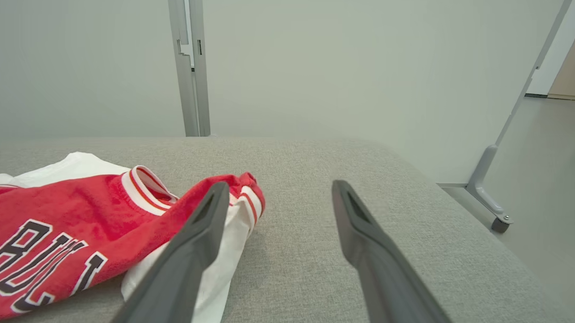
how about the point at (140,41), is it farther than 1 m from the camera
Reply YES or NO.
NO.
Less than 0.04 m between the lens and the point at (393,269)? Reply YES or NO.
NO.
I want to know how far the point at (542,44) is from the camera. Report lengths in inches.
29.8 in.
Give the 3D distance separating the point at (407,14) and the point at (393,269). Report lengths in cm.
78.9 cm.
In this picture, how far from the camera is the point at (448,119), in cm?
85.0 cm.
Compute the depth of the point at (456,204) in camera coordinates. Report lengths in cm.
37.2 cm.
